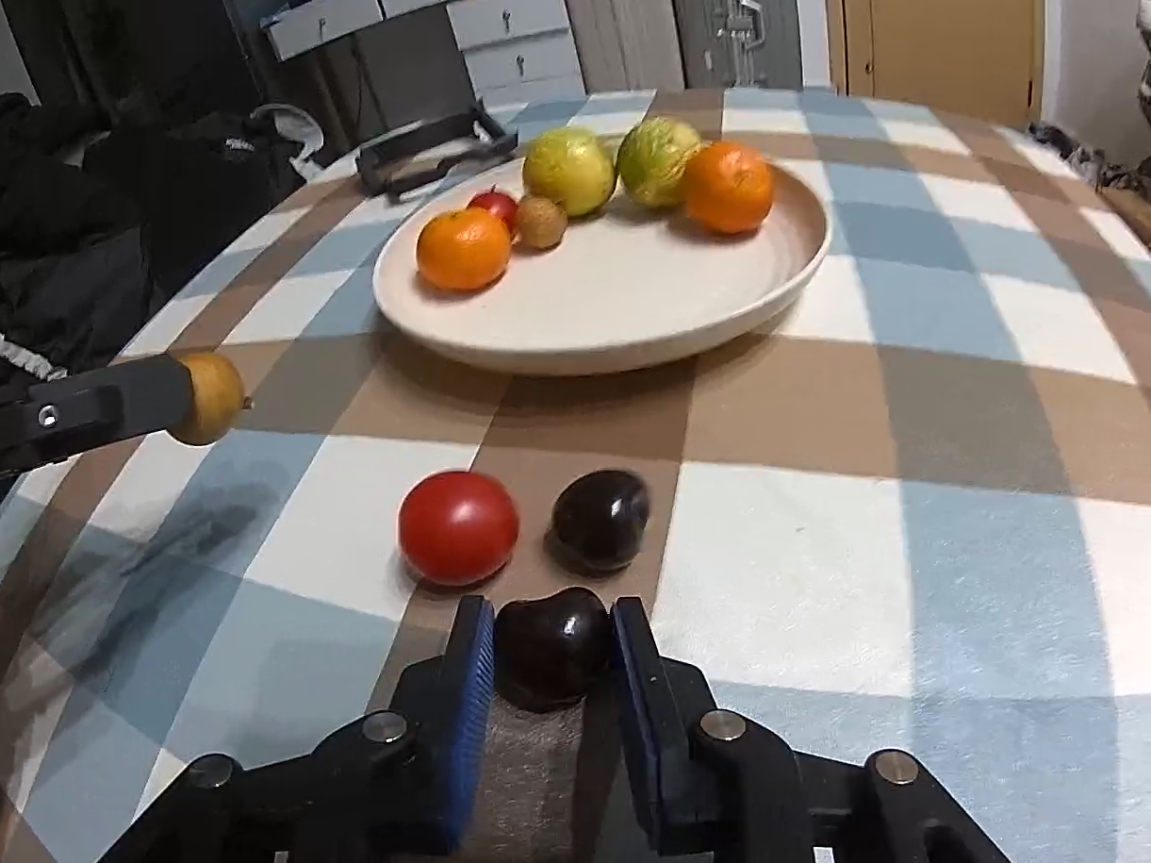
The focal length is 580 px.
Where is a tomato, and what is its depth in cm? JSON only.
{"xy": [455, 524], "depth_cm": 13.7}
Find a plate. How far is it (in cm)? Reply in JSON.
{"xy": [633, 290], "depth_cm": 22.5}
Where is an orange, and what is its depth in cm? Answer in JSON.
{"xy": [728, 179], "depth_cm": 21.5}
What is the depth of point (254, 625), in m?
0.160
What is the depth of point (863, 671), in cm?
11.5
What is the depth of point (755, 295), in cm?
20.7
